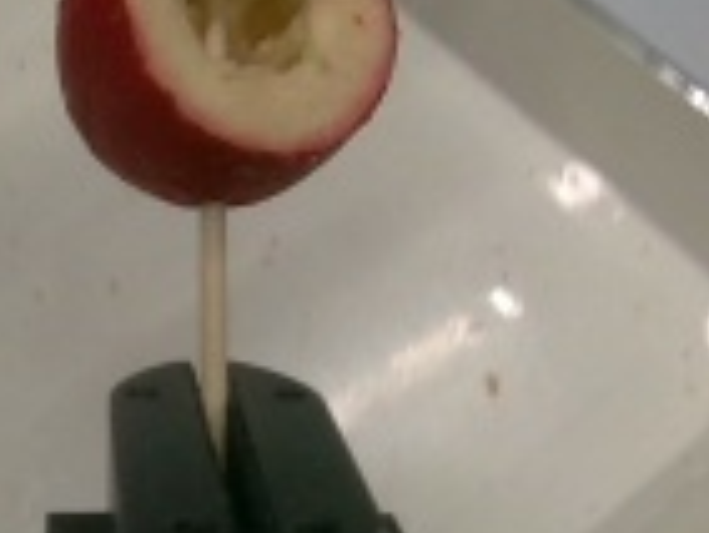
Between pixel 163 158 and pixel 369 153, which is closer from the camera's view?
pixel 163 158

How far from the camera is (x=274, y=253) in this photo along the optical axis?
162 millimetres

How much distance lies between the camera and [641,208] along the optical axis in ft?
0.59

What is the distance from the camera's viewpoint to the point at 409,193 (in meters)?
0.17

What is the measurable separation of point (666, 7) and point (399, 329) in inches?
3.37

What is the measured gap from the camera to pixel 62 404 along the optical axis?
14.2 centimetres

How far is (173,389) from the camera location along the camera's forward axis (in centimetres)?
10.0

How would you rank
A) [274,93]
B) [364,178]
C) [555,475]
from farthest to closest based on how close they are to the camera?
[364,178]
[555,475]
[274,93]

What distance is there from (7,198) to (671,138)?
97 millimetres

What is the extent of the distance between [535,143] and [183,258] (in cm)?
6.0

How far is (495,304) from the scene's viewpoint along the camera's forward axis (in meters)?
0.17

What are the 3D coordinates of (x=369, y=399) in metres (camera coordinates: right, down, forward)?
(0.002, 0.018, 0.153)

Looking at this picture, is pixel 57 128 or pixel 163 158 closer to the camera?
pixel 163 158

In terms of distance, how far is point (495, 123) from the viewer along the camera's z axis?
18.4 centimetres

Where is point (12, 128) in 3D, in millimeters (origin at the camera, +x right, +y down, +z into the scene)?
(-53, -22, 165)

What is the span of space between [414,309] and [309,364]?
0.02m

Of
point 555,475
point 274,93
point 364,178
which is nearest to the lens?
point 274,93

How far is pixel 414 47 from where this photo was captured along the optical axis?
0.624 ft

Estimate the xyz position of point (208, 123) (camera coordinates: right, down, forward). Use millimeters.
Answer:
(-11, -11, 83)

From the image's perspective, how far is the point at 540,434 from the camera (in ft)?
0.51

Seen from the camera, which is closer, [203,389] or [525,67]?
[203,389]

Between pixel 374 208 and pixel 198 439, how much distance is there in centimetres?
8.4

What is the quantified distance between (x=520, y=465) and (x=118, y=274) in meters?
0.06
